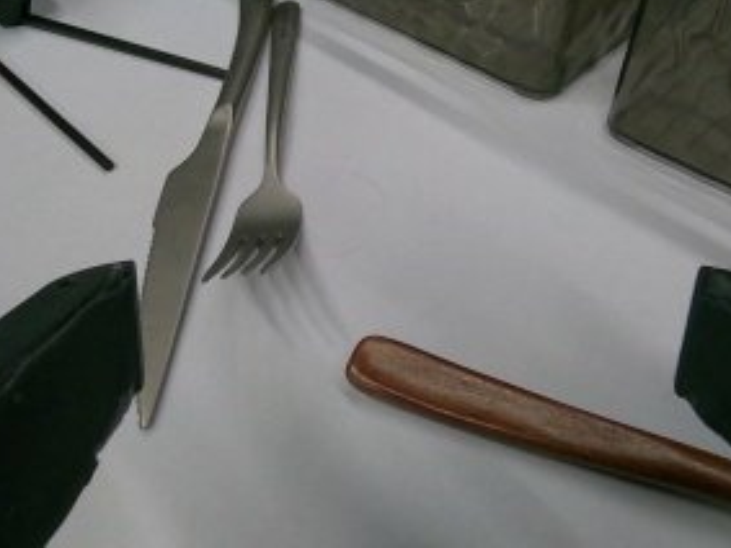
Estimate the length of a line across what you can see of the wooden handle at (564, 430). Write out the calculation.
Real span: about 1.2 cm
Endpoints: (555, 456), (572, 407)
Span in the image = sqrt((572 - 555)^2 + (456 - 407)^2) = 52 px
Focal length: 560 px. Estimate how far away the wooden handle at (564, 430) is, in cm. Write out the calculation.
Distance = focal length * real span / span in the image = 560 * 1.2 / 52 = 12.9 cm
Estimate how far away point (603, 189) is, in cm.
18.4
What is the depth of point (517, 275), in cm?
16.6
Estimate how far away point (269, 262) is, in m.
0.176
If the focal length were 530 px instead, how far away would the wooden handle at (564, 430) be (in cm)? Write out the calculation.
Distance = focal length * real span / span in the image = 530 * 1.2 / 52 = 12.2 cm
